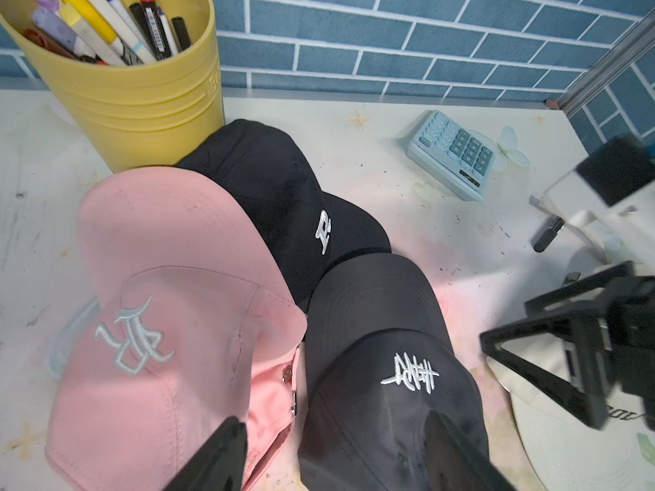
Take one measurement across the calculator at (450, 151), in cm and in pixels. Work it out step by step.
True span: about 12.2 cm
Edge pixels: (419, 129), (487, 177)
Apparent span = sqrt((487 - 419)^2 + (177 - 129)^2) = 83 px
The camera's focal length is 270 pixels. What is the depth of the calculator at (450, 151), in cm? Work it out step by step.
Depth = focal length * true span / apparent span = 270 * 12.2 / 83 = 39.7 cm
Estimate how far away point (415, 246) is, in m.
0.35
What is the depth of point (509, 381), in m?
0.31
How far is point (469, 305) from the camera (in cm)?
34.9
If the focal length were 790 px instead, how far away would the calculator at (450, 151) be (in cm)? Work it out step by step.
Depth = focal length * true span / apparent span = 790 * 12.2 / 83 = 116.1 cm
